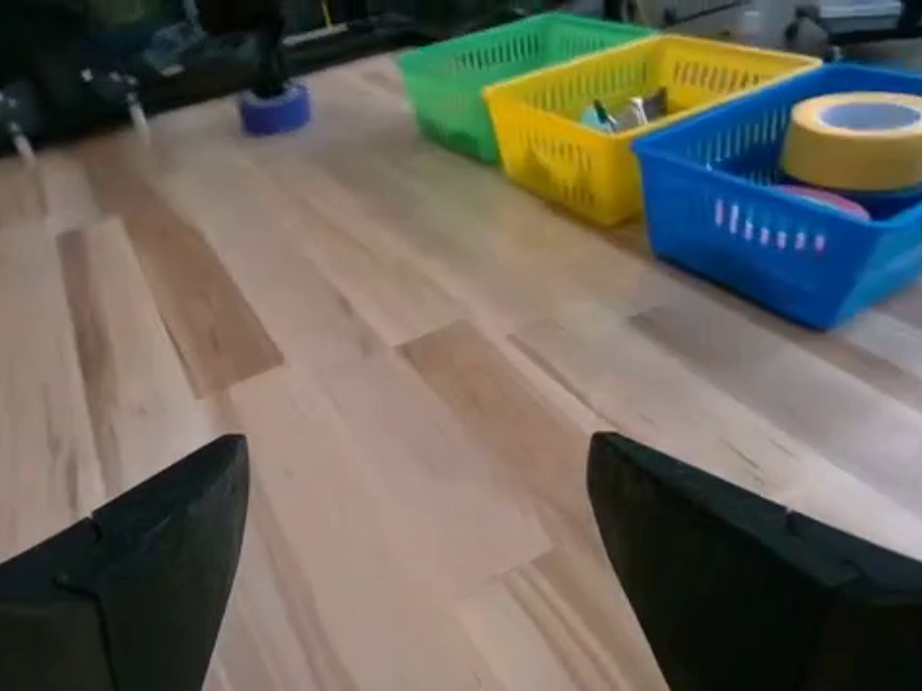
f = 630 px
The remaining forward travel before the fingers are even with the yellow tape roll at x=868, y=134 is 19.1 cm.
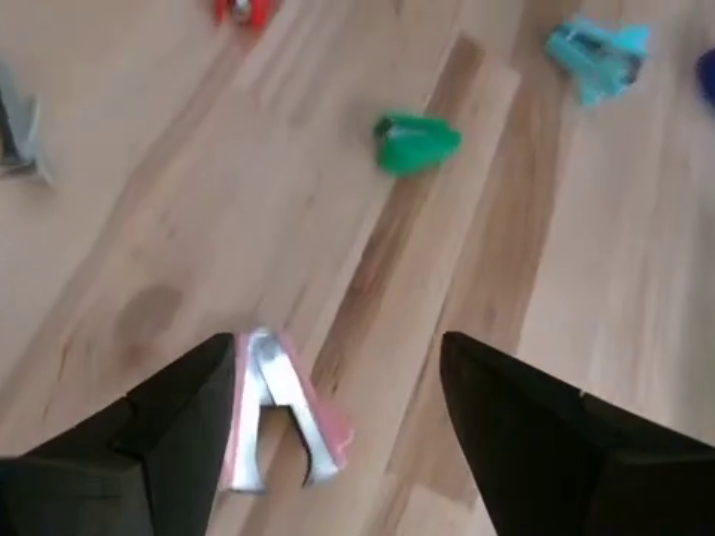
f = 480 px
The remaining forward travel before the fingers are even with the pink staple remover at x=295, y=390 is 5.7 cm.
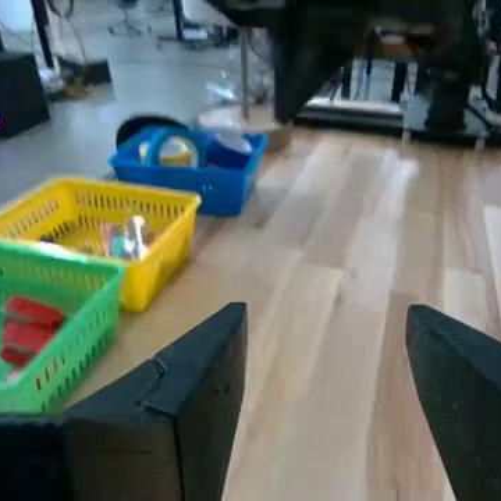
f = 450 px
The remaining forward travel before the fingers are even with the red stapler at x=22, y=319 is 18.5 cm.
